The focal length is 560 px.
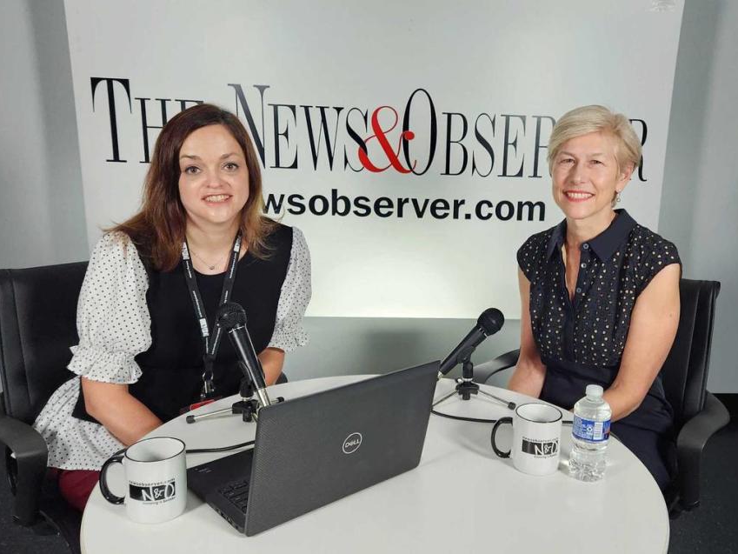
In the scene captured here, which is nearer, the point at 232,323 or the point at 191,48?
the point at 232,323

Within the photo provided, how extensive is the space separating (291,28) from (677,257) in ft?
6.71

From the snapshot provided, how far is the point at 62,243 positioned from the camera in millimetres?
3070

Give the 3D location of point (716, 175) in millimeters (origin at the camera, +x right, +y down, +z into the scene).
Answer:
(1935, -566, 3075)

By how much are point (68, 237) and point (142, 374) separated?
175 cm

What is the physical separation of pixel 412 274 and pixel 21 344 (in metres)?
1.86

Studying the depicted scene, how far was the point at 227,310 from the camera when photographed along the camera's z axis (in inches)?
46.1

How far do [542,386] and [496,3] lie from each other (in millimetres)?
1906

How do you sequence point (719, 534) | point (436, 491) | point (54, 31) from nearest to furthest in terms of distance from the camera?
point (436, 491) < point (719, 534) < point (54, 31)

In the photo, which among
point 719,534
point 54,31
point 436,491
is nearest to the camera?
point 436,491

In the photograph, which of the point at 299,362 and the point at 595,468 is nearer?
the point at 595,468

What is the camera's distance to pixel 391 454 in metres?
1.10

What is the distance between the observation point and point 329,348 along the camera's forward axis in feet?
10.1

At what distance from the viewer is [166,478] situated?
0.98 m

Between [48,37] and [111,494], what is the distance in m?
2.70

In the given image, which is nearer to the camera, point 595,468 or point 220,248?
point 595,468

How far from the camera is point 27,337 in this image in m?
1.68

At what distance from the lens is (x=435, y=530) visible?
987mm

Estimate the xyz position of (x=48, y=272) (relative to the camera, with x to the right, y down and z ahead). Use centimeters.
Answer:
(-100, -1, 174)

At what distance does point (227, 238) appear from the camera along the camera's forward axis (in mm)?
1816

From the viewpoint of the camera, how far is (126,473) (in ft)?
3.23

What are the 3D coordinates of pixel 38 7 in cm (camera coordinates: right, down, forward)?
(-167, -136, 281)

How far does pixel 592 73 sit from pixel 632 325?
168 centimetres
